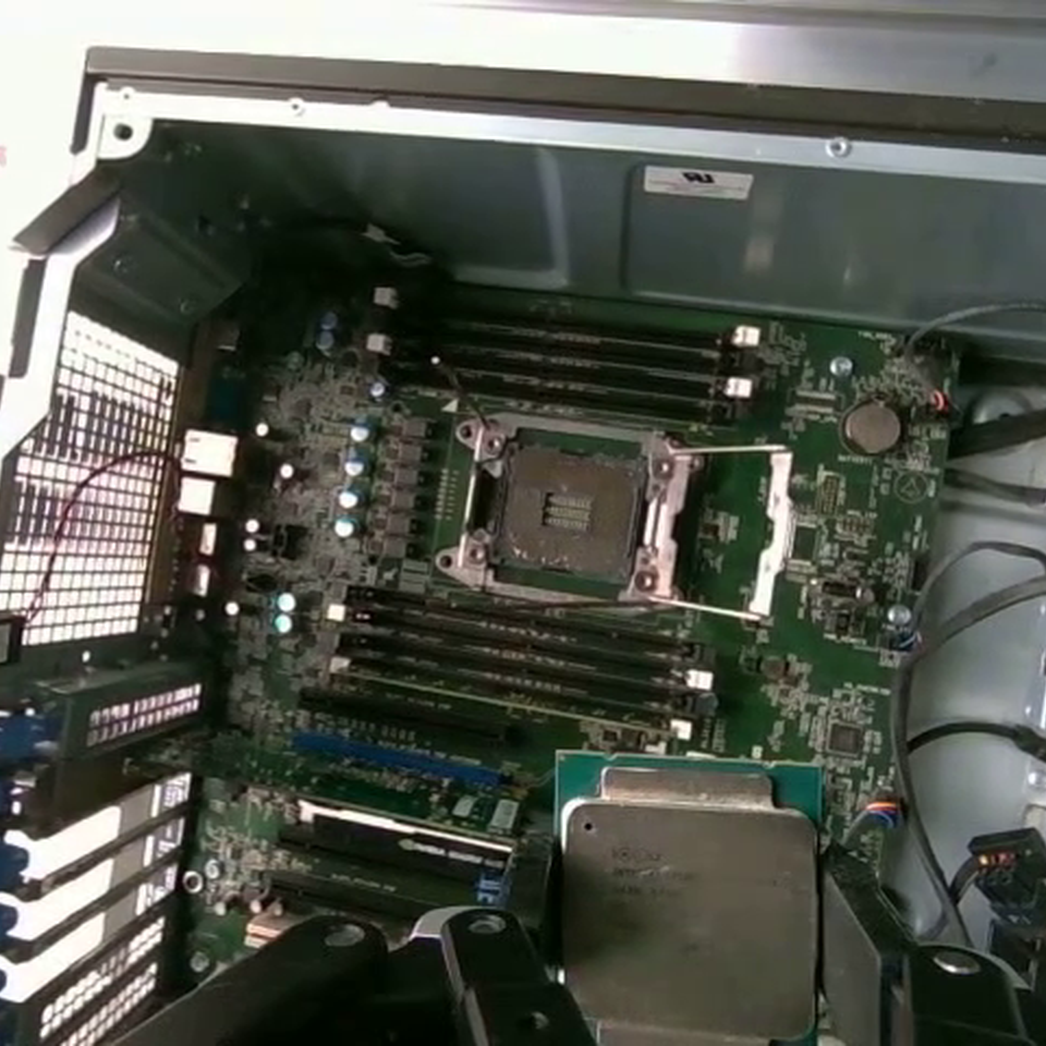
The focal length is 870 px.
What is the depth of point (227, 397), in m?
0.37
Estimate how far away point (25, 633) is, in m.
0.28
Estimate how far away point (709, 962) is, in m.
0.14
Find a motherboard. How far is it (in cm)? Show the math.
Location: (519, 528)
Endpoints: (211, 616), (887, 685)
Size in the image = sqrt((887 - 211)**2 + (685 - 616)**2) = 680 px
Actual size ~ 27.6 cm
Depth = focal length * actual size / size in the image = 870 * 27.6 / 680 = 35.3 cm
